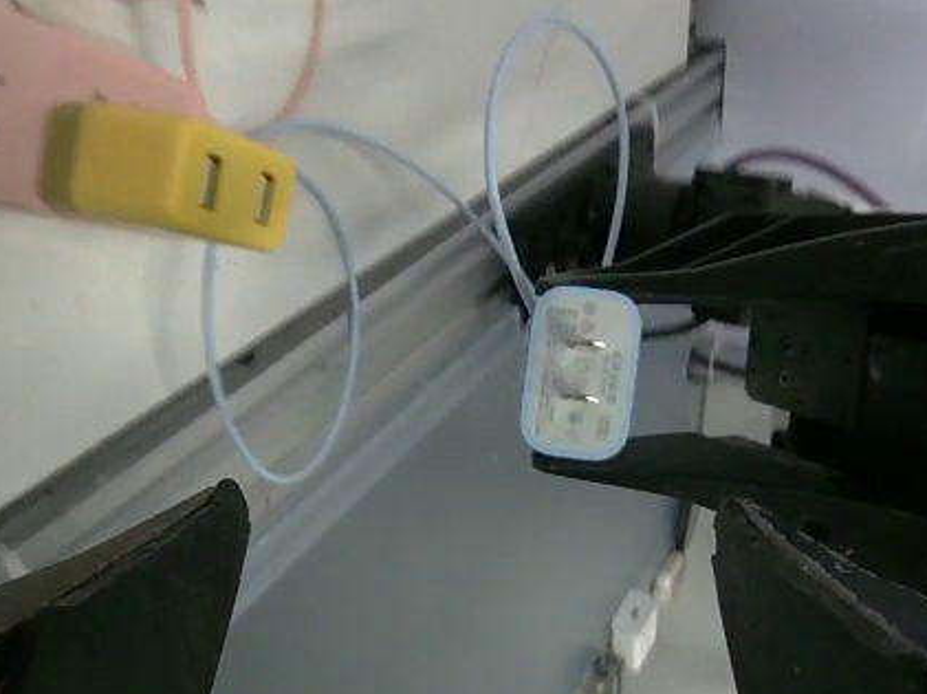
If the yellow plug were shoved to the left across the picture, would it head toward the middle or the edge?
the edge
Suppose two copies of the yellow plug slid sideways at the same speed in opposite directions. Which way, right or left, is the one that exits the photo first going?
left
